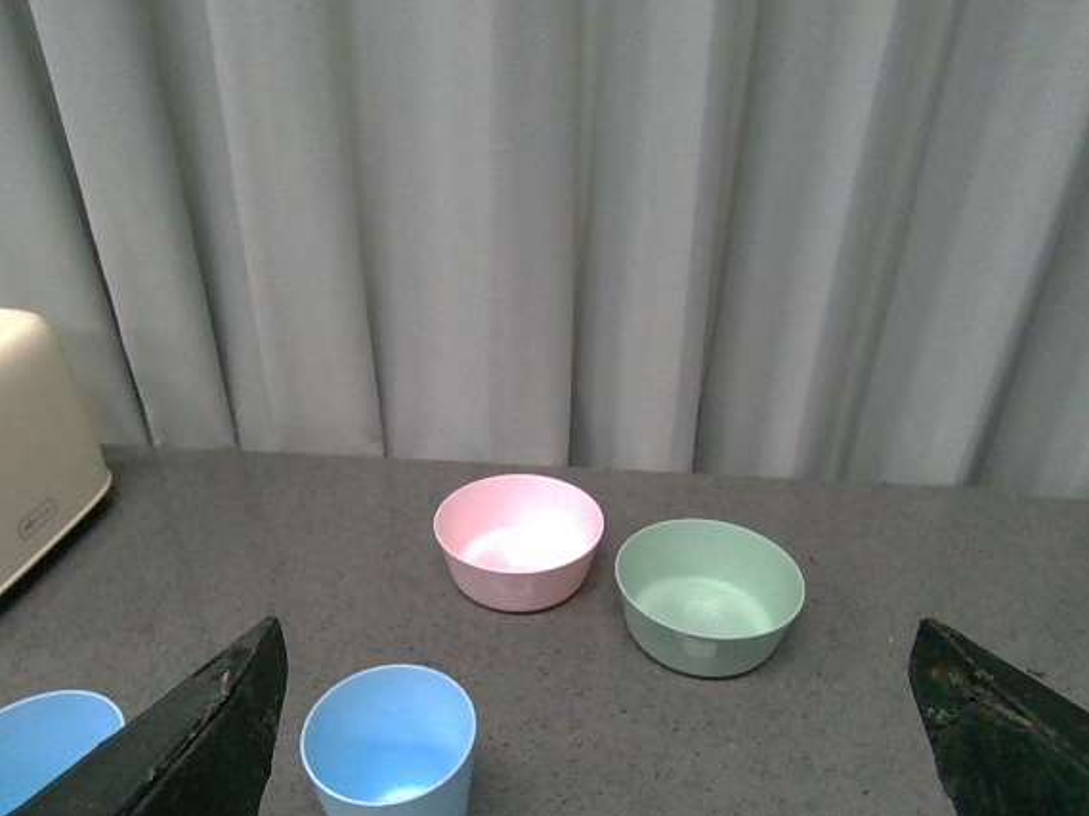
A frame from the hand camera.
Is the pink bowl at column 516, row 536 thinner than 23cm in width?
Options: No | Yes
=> Yes
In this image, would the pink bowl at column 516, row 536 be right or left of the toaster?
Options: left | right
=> right
